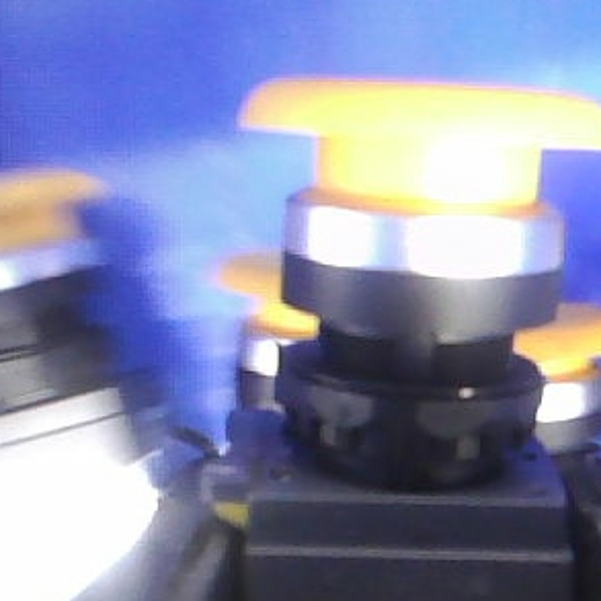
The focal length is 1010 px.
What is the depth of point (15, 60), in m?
0.222
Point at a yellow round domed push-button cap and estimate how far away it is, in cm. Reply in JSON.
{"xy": [405, 142], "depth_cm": 10.3}
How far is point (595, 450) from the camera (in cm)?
19.8
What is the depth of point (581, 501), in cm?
10.2
